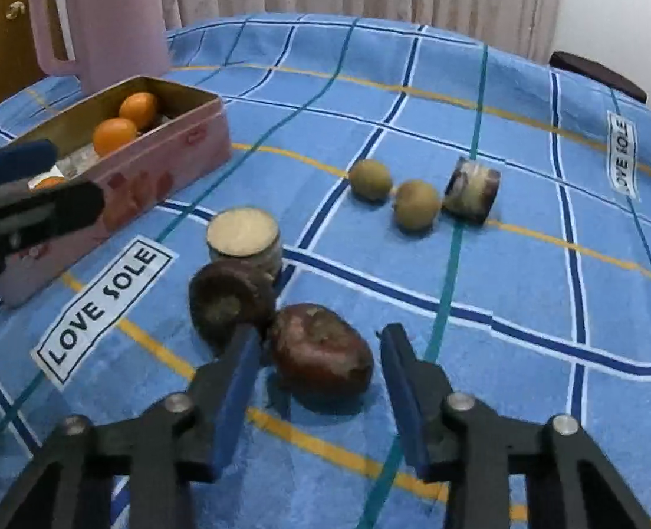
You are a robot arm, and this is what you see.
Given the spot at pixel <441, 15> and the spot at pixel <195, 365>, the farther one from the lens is the spot at pixel <441, 15>.
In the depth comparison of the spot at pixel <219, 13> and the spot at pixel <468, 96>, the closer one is the spot at pixel <468, 96>.
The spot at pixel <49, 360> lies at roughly 134 millimetres from the camera.
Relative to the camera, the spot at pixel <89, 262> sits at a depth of 179 millimetres.
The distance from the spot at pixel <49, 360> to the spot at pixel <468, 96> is 385 millimetres.
